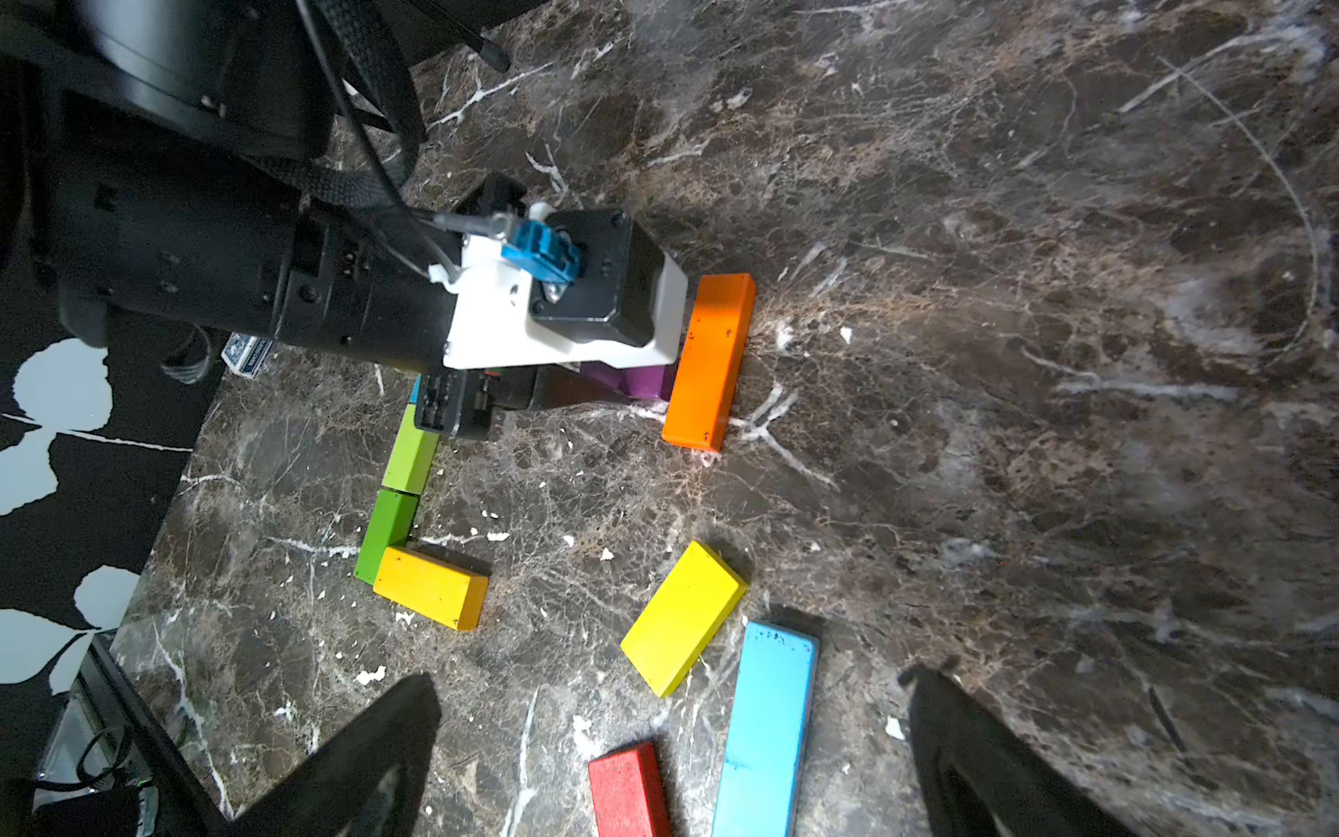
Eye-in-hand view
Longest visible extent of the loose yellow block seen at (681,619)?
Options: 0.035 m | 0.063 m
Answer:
0.063 m
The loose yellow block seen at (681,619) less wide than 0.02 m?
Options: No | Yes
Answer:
No
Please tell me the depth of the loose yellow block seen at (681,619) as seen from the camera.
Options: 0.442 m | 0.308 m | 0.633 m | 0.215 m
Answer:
0.215 m
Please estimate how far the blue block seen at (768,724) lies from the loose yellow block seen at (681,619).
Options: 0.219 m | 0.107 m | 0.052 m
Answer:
0.052 m
